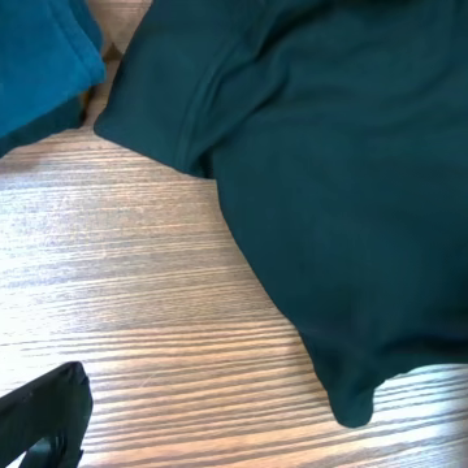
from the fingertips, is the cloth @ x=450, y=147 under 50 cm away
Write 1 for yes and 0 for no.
1
